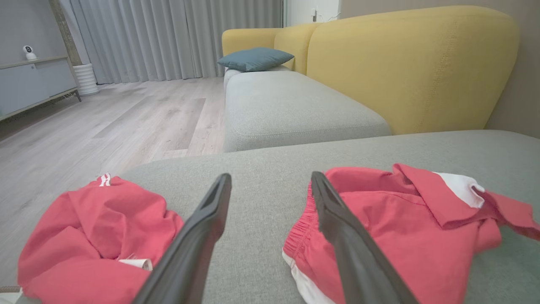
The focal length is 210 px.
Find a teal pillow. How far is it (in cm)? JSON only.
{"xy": [257, 59], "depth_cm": 157.7}
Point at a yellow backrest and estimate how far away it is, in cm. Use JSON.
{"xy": [419, 62], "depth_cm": 61.2}
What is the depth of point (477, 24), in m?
0.514
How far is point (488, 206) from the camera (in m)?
0.215
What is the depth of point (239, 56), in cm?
163.9
